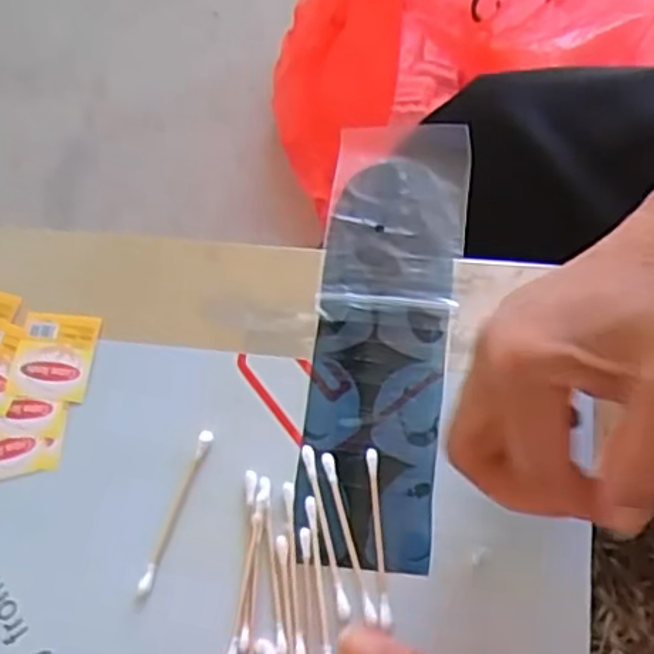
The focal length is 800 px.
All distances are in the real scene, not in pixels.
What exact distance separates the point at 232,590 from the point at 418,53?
29.37 inches

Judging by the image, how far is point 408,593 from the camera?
1.087ft

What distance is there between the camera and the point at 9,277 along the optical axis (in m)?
0.404

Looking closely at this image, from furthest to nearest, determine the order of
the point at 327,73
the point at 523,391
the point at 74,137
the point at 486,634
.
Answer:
the point at 74,137
the point at 327,73
the point at 486,634
the point at 523,391

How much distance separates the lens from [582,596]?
0.315m

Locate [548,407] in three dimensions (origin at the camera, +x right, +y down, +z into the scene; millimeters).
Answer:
(73, 26, 265)

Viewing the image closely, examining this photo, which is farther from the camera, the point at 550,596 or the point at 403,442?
the point at 403,442

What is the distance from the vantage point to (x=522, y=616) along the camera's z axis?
0.318 metres

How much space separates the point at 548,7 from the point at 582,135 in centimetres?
42.7

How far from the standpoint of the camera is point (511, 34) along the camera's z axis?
727 mm

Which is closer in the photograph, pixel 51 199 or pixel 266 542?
pixel 266 542

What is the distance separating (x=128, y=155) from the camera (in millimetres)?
1002

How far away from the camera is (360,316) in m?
0.376

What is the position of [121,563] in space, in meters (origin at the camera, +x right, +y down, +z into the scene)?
(-0.089, 0.102, 0.347)

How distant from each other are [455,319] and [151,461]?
153 millimetres

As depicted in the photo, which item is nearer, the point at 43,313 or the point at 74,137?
the point at 43,313

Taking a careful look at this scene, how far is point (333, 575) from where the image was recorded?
337mm

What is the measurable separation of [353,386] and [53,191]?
767 millimetres

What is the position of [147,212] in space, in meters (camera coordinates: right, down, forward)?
(-0.228, -0.145, 1.013)

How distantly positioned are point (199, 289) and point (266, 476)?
0.327 ft

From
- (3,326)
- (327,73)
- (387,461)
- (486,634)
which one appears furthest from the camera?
(327,73)

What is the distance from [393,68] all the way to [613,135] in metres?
0.601

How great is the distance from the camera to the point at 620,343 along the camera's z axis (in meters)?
0.250
